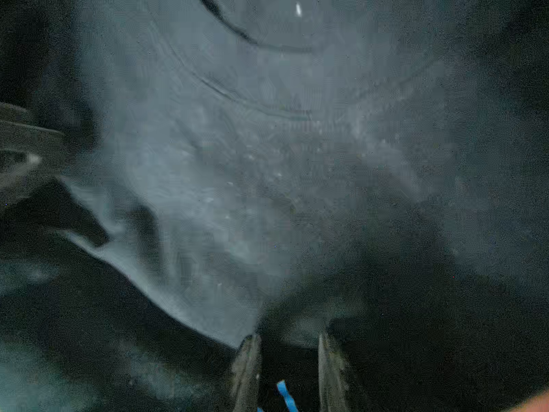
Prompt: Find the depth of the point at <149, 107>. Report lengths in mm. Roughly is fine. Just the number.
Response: 113

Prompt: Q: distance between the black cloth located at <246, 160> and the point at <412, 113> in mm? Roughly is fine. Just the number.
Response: 64

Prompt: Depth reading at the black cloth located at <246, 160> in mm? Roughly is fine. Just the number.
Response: 100

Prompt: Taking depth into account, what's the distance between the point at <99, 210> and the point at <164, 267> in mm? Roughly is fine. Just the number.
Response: 49

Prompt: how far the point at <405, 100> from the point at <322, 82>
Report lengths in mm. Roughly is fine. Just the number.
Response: 29

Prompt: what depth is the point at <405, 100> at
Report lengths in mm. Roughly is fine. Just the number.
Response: 76

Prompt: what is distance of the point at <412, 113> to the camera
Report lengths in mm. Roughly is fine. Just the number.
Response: 76

